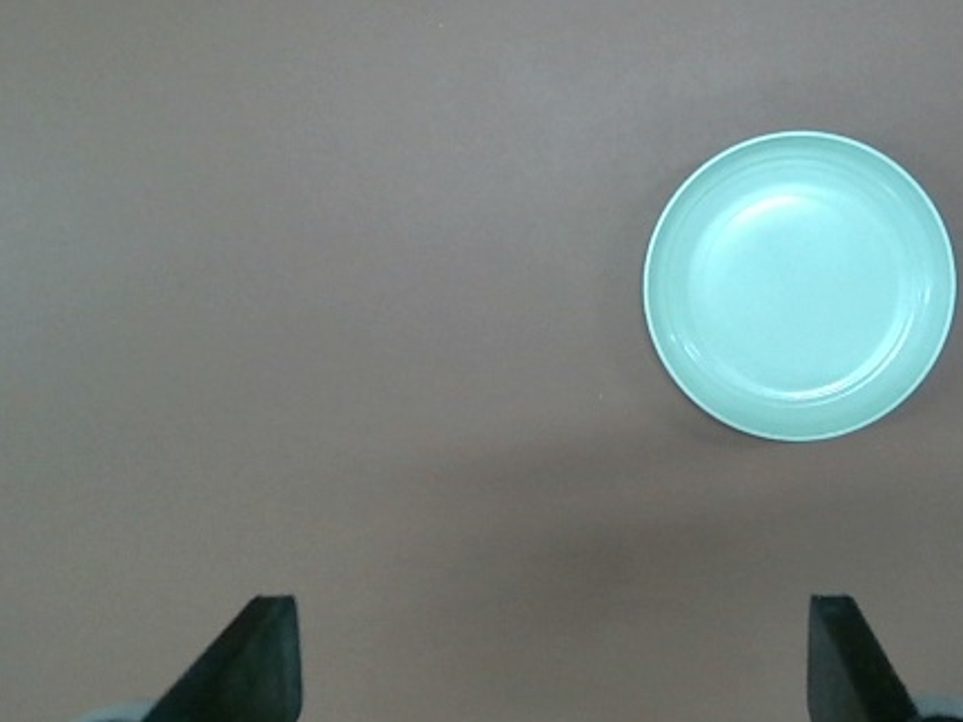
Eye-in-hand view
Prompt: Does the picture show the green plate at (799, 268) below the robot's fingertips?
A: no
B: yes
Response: A

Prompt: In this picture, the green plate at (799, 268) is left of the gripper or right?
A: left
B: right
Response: B

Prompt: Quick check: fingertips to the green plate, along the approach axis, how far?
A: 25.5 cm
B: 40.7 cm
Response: B

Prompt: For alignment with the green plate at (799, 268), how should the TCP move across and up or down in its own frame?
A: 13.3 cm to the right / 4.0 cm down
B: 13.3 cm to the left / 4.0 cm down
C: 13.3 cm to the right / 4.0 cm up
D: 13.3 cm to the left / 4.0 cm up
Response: C

